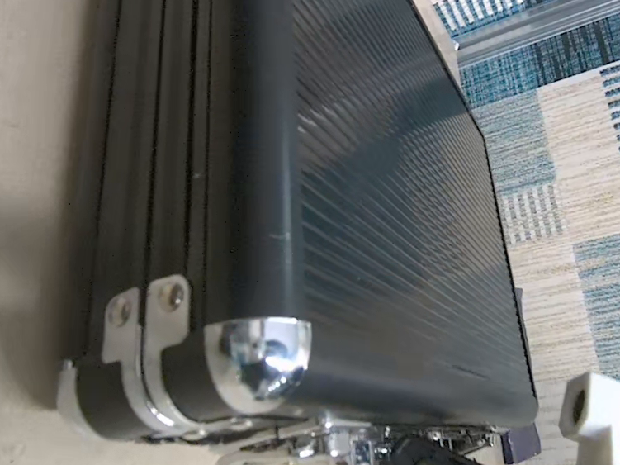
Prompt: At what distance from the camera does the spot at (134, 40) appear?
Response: 6.1 in

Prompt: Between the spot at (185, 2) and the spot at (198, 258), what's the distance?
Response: 2.6 in

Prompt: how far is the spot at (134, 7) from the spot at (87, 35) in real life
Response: 1.0 in

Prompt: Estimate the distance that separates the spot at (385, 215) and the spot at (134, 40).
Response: 3.3 in

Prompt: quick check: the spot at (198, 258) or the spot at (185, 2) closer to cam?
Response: the spot at (198, 258)

